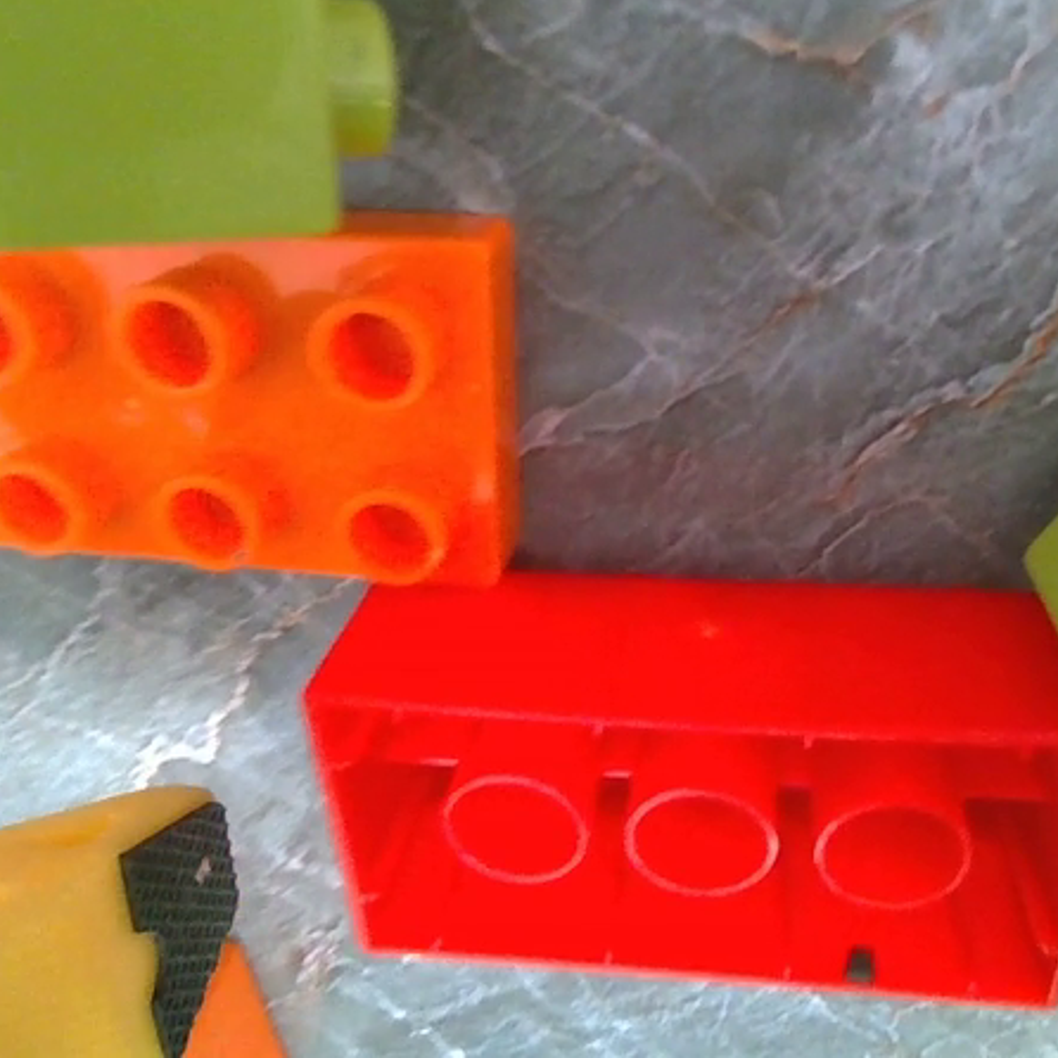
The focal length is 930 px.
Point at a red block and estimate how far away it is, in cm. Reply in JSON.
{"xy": [774, 784], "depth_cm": 7.7}
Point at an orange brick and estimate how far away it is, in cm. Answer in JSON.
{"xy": [257, 404], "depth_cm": 7.8}
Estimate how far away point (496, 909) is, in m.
0.088
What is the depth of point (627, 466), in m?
0.087
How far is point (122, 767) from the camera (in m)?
0.113
